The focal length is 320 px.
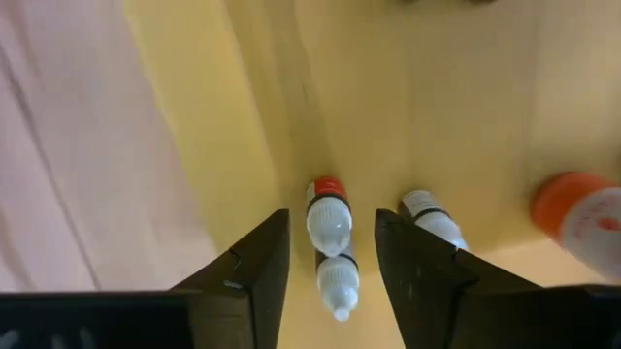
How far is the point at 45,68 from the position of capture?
0.137m

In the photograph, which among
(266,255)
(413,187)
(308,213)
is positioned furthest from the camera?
(413,187)

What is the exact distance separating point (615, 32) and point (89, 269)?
0.896 ft

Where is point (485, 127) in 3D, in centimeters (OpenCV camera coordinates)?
(8.1, -2.0, 14.2)

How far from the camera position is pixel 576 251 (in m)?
0.127

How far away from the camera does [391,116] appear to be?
141 millimetres

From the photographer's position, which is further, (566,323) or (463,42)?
(463,42)

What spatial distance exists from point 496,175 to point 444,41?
2.68 inches

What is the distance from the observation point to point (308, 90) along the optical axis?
13.8 cm

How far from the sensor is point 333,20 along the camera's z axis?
0.424 ft

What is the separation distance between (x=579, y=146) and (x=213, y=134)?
0.556 ft

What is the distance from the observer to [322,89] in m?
0.138

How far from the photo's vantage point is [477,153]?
5.76 inches

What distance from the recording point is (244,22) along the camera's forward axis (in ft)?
0.426

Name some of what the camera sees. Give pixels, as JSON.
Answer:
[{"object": "red band", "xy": [329, 185]}]

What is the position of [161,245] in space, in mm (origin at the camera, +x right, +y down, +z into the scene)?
(-77, 39, 165)

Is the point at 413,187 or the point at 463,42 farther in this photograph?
the point at 413,187
